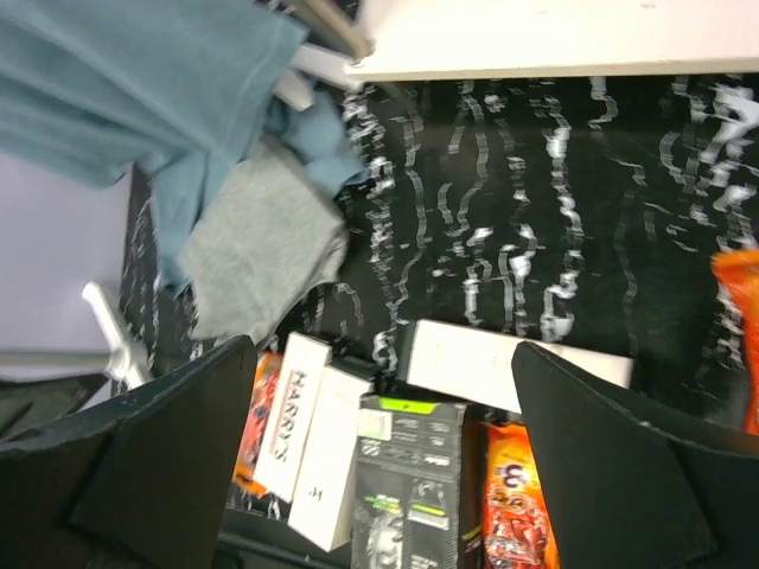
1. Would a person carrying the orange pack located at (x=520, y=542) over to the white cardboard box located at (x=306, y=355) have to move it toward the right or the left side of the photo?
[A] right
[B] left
[B] left
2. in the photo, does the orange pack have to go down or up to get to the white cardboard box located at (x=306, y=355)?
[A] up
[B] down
[A] up
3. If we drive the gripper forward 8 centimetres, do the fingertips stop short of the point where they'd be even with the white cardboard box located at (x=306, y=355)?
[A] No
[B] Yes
[B] Yes
